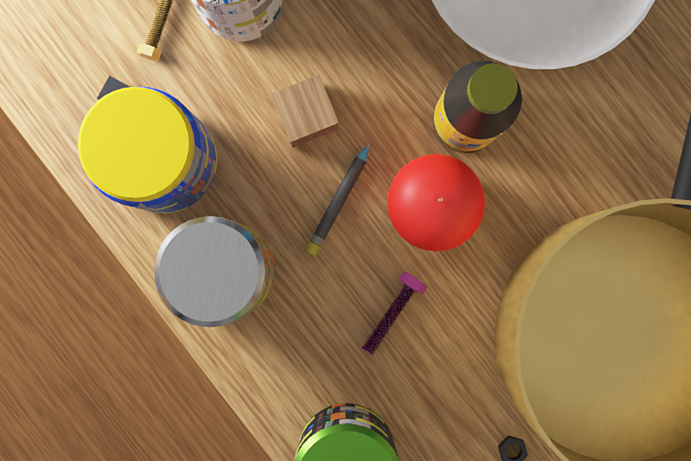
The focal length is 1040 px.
the bottle seen at (476, 106) z-depth (mm)	659
the pen seen at (337, 202) z-depth (mm)	792
which nearer the bolt seen at (155, 32) or the can seen at (214, 271)	can
the spot at (251, 241) observed depth (mm)	693
farther target (the spot at (169, 112), the spot at (425, 430))	spot at (425, 430)
the spot at (58, 125) depth (from camera) (mm)	804
the spot at (508, 119) range from camera (mm)	688
